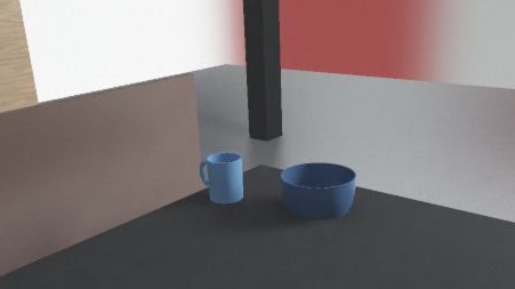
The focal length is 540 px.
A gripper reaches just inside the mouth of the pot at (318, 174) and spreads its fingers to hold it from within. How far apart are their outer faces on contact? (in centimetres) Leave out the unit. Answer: 14.7
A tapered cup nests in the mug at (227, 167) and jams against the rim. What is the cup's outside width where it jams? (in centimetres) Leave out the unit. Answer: 7.1
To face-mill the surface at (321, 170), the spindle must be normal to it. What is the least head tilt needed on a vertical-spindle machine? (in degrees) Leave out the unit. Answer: 87
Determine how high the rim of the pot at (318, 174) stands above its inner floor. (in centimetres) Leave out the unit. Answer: 6.9
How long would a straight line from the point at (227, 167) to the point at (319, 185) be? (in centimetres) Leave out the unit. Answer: 20.5
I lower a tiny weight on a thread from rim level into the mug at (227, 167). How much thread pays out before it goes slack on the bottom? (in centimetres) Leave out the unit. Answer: 8.9
